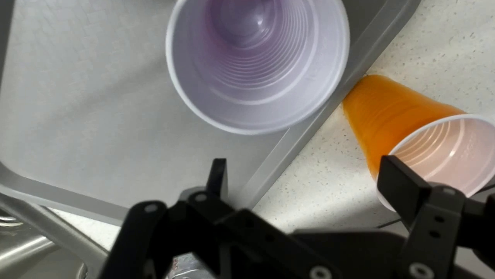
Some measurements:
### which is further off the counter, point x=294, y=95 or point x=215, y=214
point x=215, y=214

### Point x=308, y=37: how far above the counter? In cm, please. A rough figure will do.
8cm

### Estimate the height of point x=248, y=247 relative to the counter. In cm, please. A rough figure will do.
21cm

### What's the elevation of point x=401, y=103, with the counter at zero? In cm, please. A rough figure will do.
8cm

